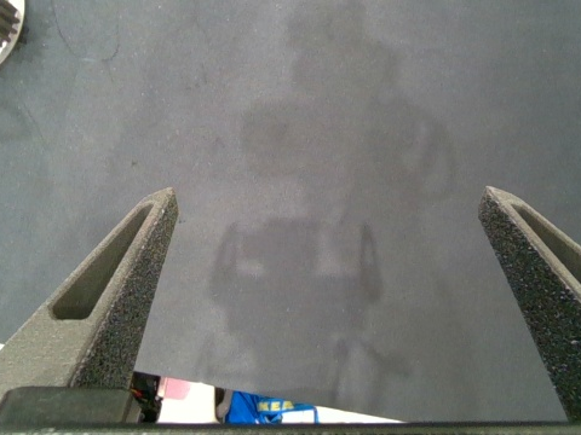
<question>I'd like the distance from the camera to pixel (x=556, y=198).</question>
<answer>Approximately 31.7 cm.</answer>
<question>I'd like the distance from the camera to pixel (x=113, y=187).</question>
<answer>Approximately 30.3 cm.</answer>
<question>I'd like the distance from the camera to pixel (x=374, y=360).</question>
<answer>Approximately 31.3 cm.</answer>
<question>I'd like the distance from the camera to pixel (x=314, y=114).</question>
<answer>Approximately 30.8 cm.</answer>
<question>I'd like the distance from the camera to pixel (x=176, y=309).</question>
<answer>Approximately 30.6 cm.</answer>
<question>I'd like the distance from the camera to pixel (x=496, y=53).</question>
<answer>Approximately 31.3 cm.</answer>
